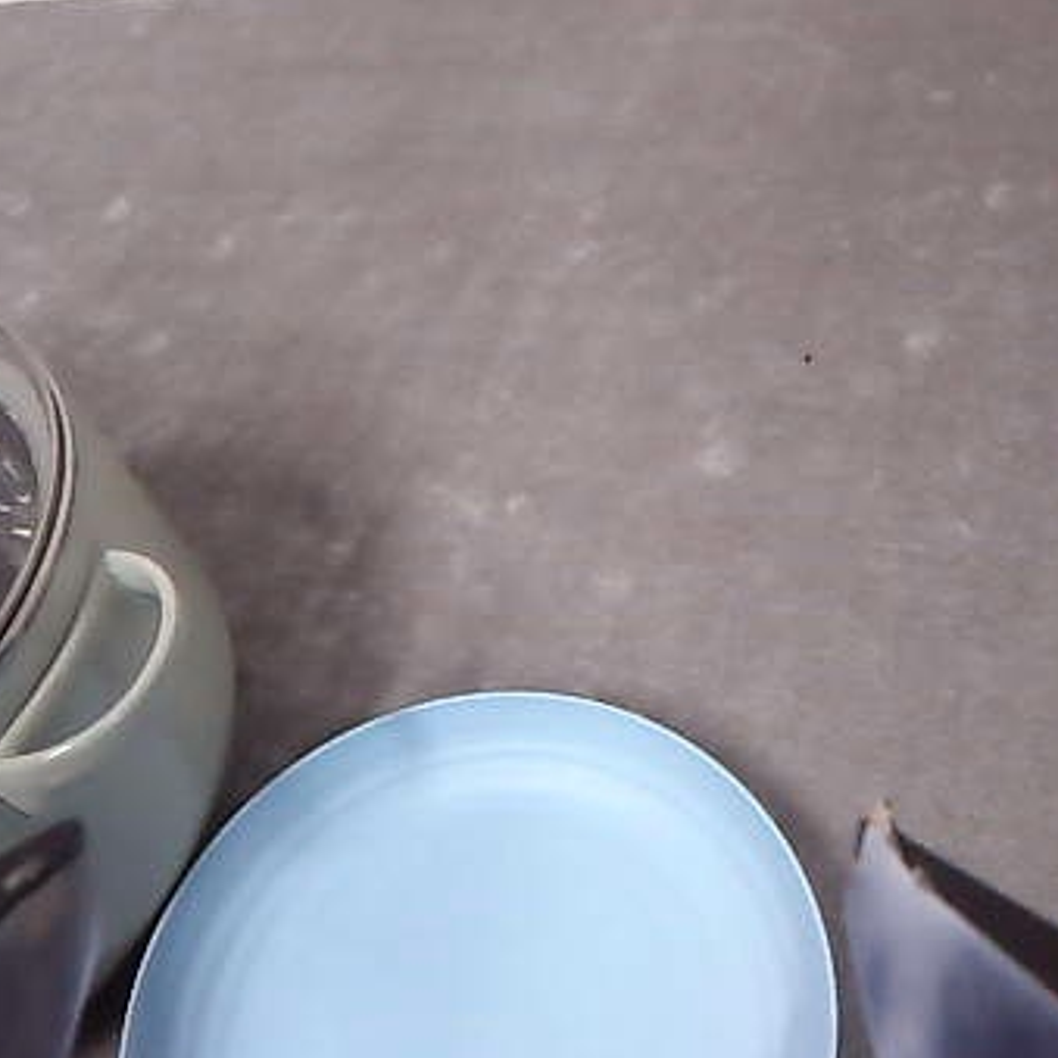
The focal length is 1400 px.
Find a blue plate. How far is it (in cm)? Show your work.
Location: (494, 962)
Opposite edges: (129, 1015), (834, 1015)
Apparent size = 834 − 129 = 705 px
Physical size ≈ 19.8 cm
Distance = focal length × physical size ÷ apparent size = 1400 × 19.8 ÷ 705 = 39.3 cm
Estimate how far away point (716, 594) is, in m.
0.47
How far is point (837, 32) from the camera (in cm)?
64.3
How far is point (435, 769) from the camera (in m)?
0.45
